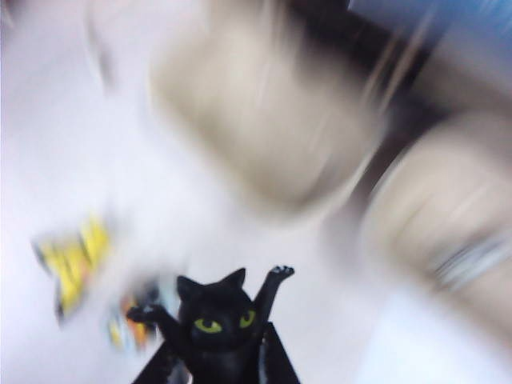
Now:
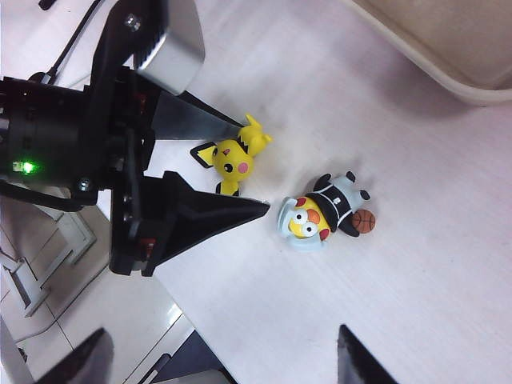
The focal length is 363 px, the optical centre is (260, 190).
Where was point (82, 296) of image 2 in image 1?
out of view
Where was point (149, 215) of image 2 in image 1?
moved
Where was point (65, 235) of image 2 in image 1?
out of view
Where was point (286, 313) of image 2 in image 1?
out of view
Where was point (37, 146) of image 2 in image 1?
moved
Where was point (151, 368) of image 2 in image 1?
out of view
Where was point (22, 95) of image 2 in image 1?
moved
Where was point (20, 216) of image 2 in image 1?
out of view
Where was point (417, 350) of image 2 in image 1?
out of view
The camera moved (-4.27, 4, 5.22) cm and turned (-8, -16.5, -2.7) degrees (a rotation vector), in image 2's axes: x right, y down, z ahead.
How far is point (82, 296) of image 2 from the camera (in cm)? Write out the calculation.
Same point in image 1: out of view, so can't triangulate
Estimated depth ≈ 132.1 cm
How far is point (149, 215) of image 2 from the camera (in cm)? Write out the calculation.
Same point in image 1: it moved, so can't triangulate
Estimated depth ≈ 17.4 cm
